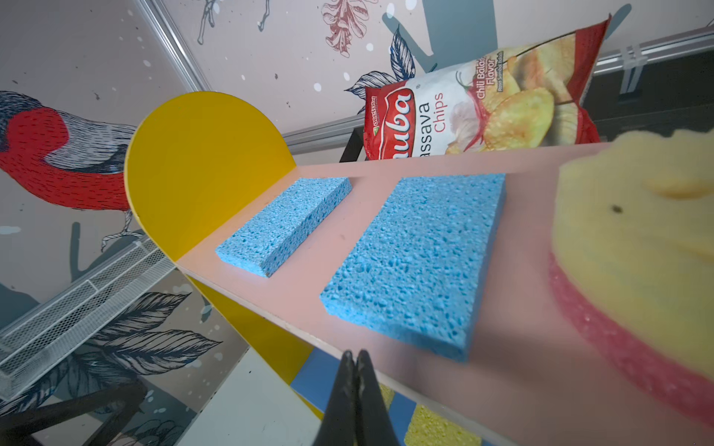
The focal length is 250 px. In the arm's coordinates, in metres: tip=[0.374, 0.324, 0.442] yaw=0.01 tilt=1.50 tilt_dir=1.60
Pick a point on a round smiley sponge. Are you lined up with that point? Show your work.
Round smiley sponge: at (630, 270)
Spot straight below the gripper: (369, 394)
Gap right in the picture ≈ 0.090 m
Gap up in the picture ≈ -0.002 m
Picture right, in the arm's axes = (cos(yaw), sin(yaw)) = (cos(0.01), sin(0.01)) = (1.000, 0.010)
Picture up, in the arm's axes = (-sin(yaw), cos(yaw)) = (-0.010, 1.000)
Move = gap right × picture right + gap up × picture up = 0.090 × (1.000, 0.010) + (-0.002) × (-0.010, 1.000) = (0.090, -0.001) m
Target = tip + move = (0.374, 0.324) + (0.090, -0.001) = (0.464, 0.323) m
Length of the move = √(0.090² + (-0.001)²) = 0.090 m
Lined up (within 0.02 m)? 0.090 ≥ 0.02, so no
